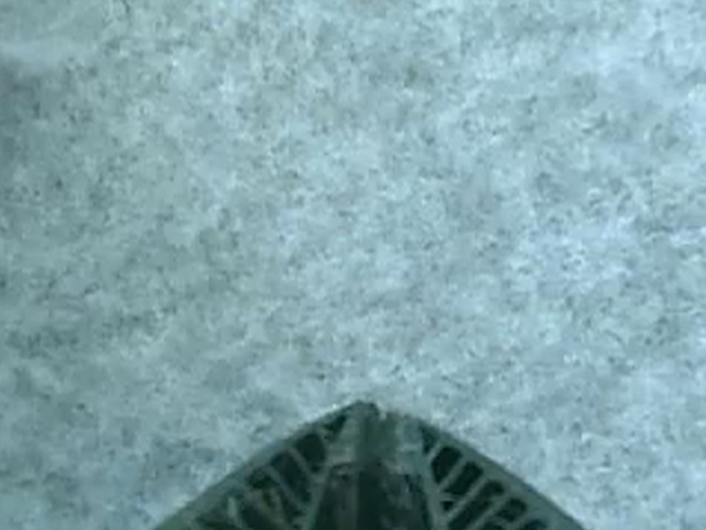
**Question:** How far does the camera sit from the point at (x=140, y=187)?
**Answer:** Depth: 16.2 centimetres.

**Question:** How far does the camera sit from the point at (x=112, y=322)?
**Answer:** Depth: 15.8 centimetres.

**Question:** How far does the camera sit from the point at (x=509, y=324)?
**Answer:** Depth: 14.6 centimetres.

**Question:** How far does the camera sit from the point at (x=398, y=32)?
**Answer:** Depth: 15.9 centimetres.

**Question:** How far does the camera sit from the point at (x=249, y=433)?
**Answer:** Depth: 15.0 centimetres.

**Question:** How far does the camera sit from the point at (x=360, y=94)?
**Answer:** Depth: 15.8 centimetres.

